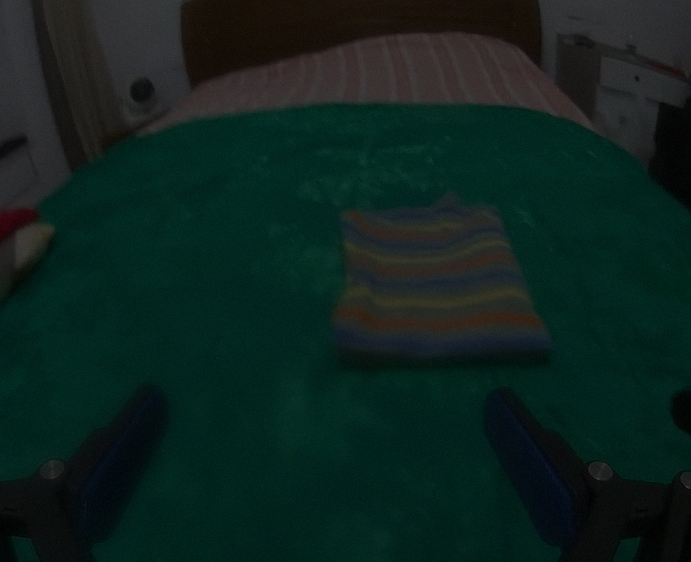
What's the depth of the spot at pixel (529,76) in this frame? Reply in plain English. The spot at pixel (529,76) sits about 1359 millimetres away.
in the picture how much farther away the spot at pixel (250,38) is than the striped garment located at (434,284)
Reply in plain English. I'd say 1319 millimetres.
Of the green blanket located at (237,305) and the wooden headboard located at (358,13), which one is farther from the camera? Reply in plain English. The more distant is the wooden headboard.
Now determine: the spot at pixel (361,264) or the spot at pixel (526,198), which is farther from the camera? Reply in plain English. I think the spot at pixel (526,198).
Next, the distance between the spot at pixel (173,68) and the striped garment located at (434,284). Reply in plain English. Just about 2346 millimetres.
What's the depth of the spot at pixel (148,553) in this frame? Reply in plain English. Roughly 193 millimetres.
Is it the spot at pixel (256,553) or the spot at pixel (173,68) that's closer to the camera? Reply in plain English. The closer one is the spot at pixel (256,553).
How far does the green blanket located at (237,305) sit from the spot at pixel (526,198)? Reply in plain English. Roughly 483 millimetres.
